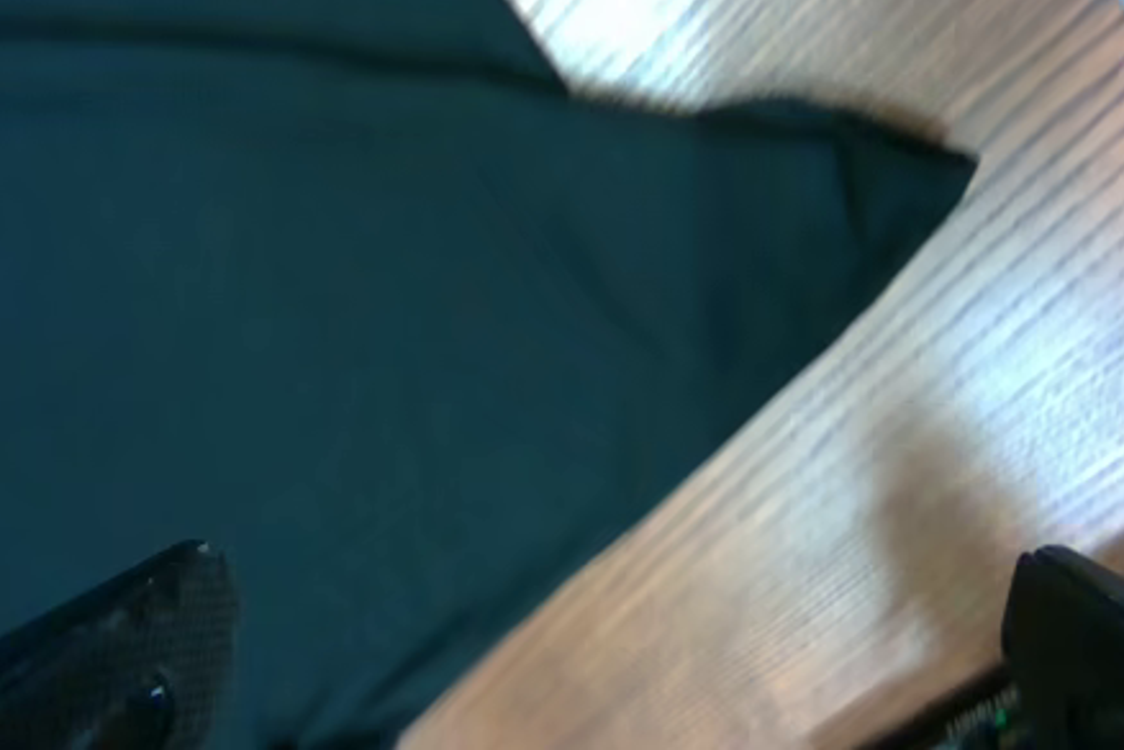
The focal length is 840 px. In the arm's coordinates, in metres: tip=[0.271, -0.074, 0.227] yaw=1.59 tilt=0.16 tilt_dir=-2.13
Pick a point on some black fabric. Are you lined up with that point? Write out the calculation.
Black fabric: at (293, 296)
Spot straight below the gripper: (704, 169)
Gap right in the picture ≈ -0.176 m
Gap up in the picture ≈ -0.063 m
Picture right, in the arm's axes = (cos(yaw), sin(yaw)) = (cos(1.59), sin(1.59)) = (-0.019, 1.000)
Picture up, in the arm's axes = (-sin(yaw), cos(yaw)) = (-1.000, -0.019)
Move = gap right × picture right + gap up × picture up = -0.176 × (-0.019, 1.000) + (-0.063) × (-1.000, -0.019) = (0.066, -0.175) m
New position = tip + move = (0.271, -0.074) + (0.066, -0.175) = (0.337, -0.249) m
Length of the move = √(0.066² + (-0.175)²) = 0.187 m
Lined up (within 0.02 m)? 0.187 ≥ 0.02, so no
